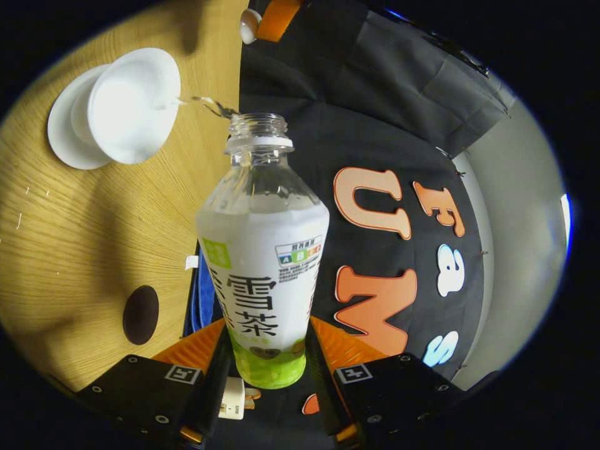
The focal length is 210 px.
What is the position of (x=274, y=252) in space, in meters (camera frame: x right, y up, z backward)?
(-0.009, -0.011, -0.067)

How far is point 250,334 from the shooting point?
86 millimetres

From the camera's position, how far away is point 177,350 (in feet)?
0.237

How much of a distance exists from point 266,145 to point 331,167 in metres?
0.633

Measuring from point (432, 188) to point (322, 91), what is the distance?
661mm

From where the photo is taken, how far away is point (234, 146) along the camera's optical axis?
0.075 m

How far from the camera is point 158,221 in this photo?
21.1cm

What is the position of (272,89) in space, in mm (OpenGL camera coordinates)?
(-85, 648, -652)

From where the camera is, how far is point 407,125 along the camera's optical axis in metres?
0.746

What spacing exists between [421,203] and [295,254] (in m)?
0.807

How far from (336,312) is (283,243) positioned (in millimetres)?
485

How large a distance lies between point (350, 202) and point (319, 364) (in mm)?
588

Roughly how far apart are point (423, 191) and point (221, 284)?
0.878 metres

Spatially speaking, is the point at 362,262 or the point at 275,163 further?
the point at 362,262

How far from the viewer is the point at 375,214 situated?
0.622 metres

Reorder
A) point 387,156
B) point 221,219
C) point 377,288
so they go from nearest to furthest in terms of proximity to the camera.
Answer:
point 221,219
point 377,288
point 387,156

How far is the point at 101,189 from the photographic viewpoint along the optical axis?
102 mm

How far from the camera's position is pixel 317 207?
0.251 feet

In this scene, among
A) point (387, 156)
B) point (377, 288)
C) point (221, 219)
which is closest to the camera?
point (221, 219)

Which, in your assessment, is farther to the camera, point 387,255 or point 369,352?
point 387,255

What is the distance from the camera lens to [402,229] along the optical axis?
2.025ft

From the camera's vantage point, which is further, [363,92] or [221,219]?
[363,92]

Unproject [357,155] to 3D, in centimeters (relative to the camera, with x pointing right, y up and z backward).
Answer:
(22.2, 29.0, -69.0)
